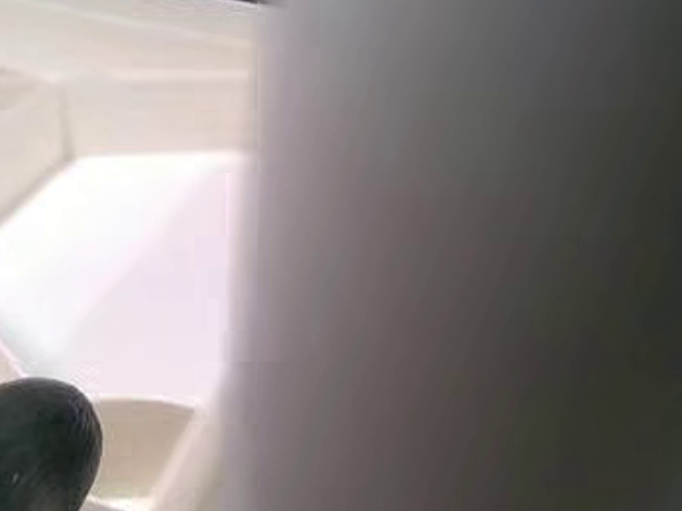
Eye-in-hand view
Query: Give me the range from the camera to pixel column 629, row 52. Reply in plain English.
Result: Pixel column 629, row 52 lies at roughly 10.0 centimeters from the camera.
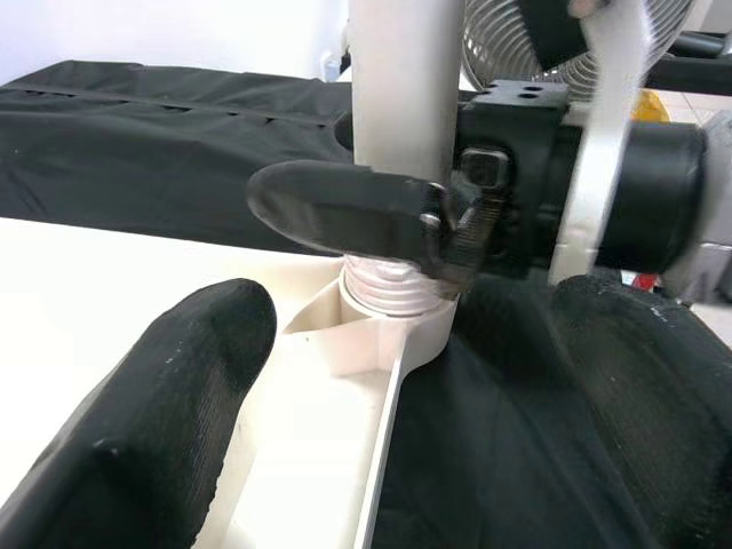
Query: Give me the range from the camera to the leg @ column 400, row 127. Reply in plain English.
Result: The leg @ column 400, row 127 lies at roughly 14.1 centimeters from the camera.
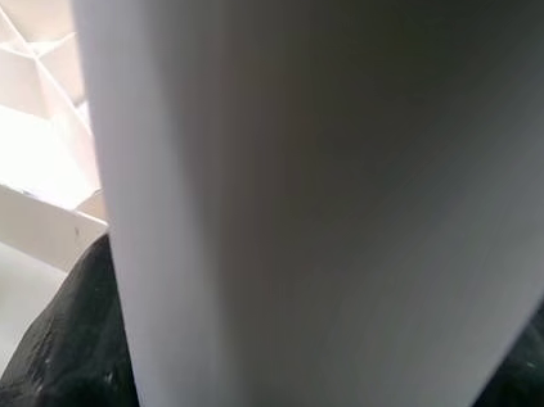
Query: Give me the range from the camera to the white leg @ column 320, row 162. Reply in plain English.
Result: The white leg @ column 320, row 162 lies at roughly 5.1 centimeters from the camera.
